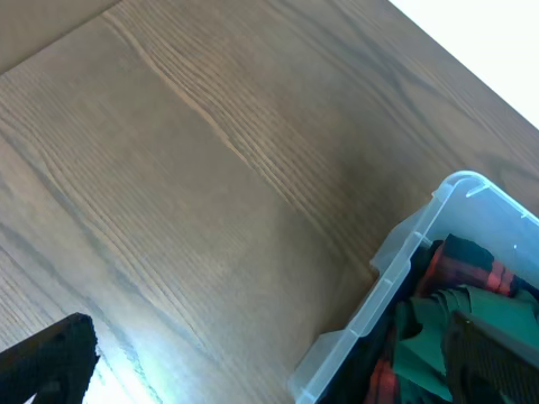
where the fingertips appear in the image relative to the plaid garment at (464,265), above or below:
below
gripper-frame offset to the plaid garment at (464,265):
right: 20.2 cm, down: 14.2 cm, forward: 22.5 cm
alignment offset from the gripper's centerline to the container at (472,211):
right: 21.1 cm, down: 9.5 cm
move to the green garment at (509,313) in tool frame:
right: 21.7 cm, down: 15.3 cm, forward: 17.0 cm
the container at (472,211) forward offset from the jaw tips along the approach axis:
25.1 cm
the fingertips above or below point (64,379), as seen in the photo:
above
